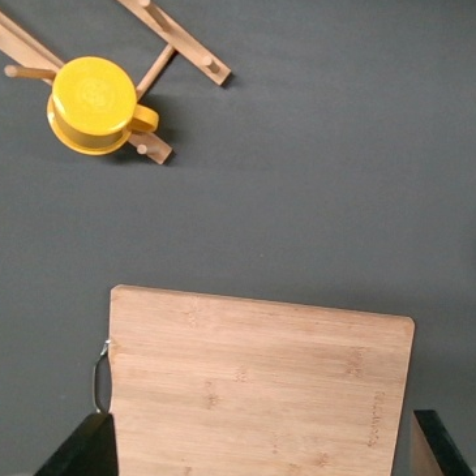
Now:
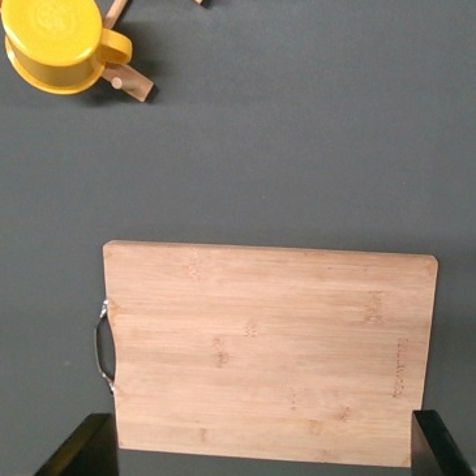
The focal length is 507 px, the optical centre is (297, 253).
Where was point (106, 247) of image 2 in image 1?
[114, 290]
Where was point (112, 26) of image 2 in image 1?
[140, 98]
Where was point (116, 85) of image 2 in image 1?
[141, 151]
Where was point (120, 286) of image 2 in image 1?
[123, 327]
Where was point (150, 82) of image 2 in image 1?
[169, 148]
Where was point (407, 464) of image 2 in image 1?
out of view
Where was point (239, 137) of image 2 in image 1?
[244, 201]
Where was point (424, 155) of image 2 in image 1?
[407, 228]
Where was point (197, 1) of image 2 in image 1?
[217, 83]
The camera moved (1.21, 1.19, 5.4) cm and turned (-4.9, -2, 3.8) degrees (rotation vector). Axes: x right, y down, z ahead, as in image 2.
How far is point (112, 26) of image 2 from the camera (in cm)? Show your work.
Same point in image 1: (140, 98)
Lens distortion: small
Corrected for the turn = (140, 98) rotated by (4.9, 2, -3.8) degrees = (143, 62)
Parallax in y = 62 − 26 = 36 px
Pixels from centre = 62 − 253 = -191 px
Depth = (focal length × move down − pixels from centre × move ahead) / parallax = (507 × 1.19 − (-191) × 5.4) / 36 = (603.33 − (-1031.4)) / 36 = 1634.73 / 36 = 45.4 cm
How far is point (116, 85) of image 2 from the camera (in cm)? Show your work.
Same point in image 1: (141, 151)
Lens distortion: small
Corrected for the turn = (141, 151) rotated by (4.9, 2, -3.8) degrees = (149, 117)
Parallax in x = 149 − 116 = 33 px
Pixels from centre = 149 − 297 = -148 px
Depth = (focal length × move right − pixels from centre × move ahead) / parallax = (507 × 1.21 − (-148) × 5.4) / 33 = (613.47 − (-799.2)) / 33 = 1412.67 / 33 = 42.8 cm
